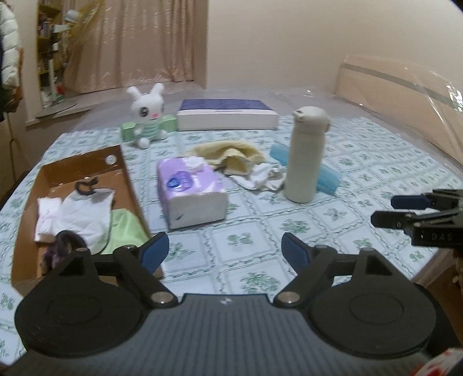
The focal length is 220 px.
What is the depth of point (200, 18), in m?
1.333
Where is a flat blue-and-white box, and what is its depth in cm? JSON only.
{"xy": [229, 116], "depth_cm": 70.6}
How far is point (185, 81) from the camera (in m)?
1.938
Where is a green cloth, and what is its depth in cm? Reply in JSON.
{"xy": [124, 226], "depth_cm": 31.2}
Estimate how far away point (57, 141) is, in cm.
59.9
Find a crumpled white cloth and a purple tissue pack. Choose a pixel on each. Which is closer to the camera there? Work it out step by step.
Crumpled white cloth: pixel (260, 176), depth ~ 46.0 cm
Purple tissue pack: pixel (191, 191), depth ~ 31.6 cm
Compare the depths: 31.6 < 46.0
Answer: purple tissue pack
